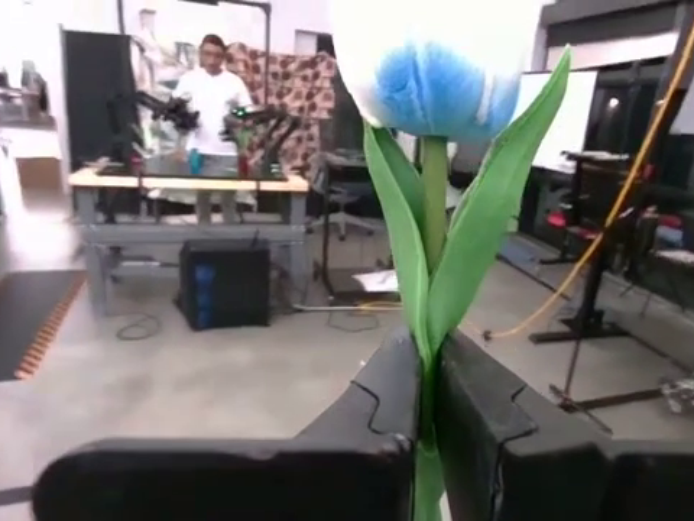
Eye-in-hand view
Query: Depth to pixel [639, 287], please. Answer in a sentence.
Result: The depth of pixel [639, 287] is 3.64m.
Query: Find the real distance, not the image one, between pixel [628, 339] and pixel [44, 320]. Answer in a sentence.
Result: The Euclidean distance from pixel [628, 339] to pixel [44, 320] measures 3.60m.
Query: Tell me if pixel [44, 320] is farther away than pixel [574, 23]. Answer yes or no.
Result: no
